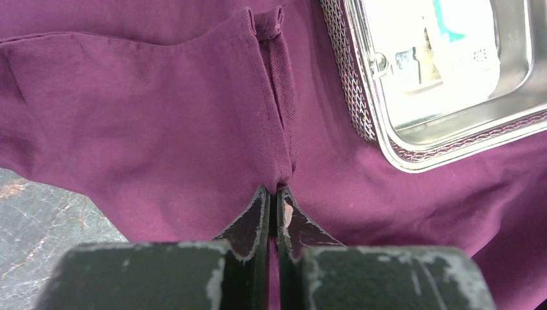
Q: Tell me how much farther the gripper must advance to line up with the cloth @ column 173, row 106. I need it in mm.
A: 77 mm.
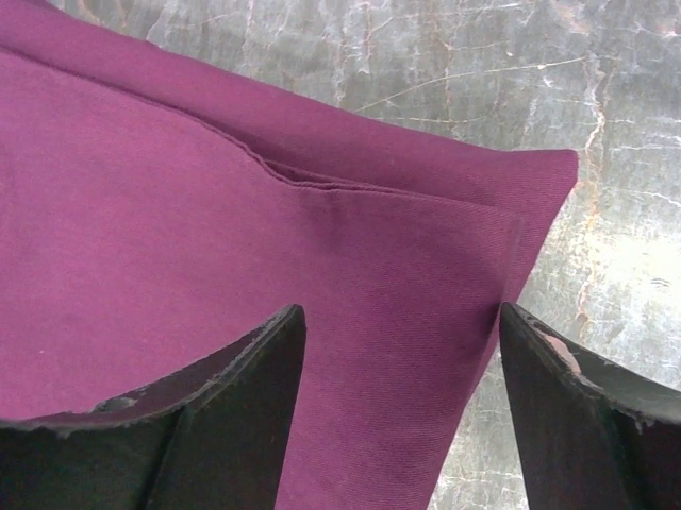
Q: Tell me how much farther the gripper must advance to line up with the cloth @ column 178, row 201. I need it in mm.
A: 57 mm.
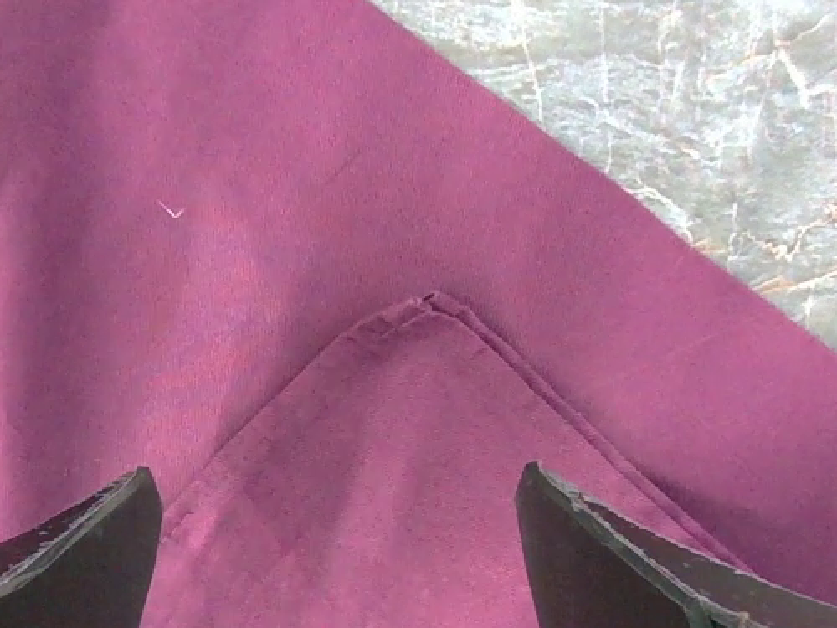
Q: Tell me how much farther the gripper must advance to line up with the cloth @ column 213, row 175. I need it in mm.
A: 66 mm.
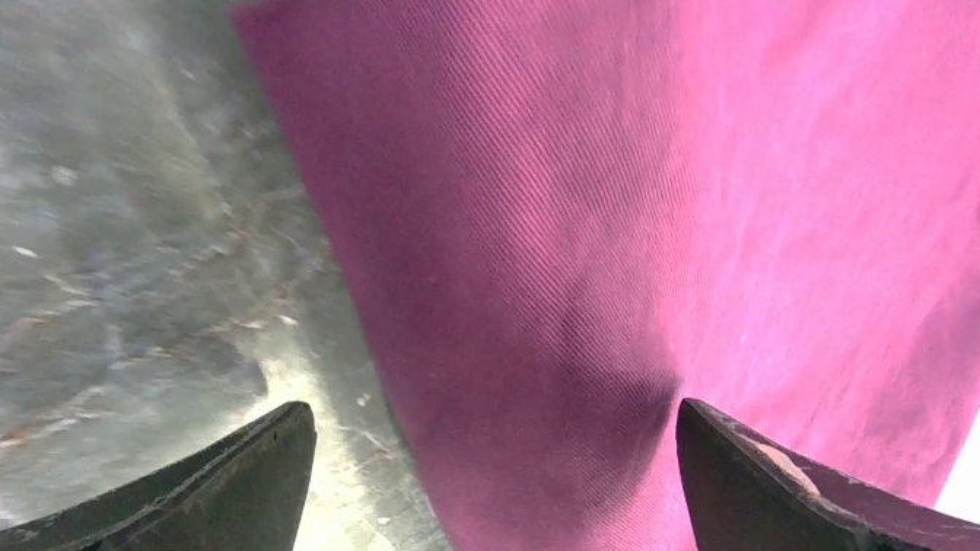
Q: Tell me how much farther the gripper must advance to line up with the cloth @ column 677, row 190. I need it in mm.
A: 8 mm.
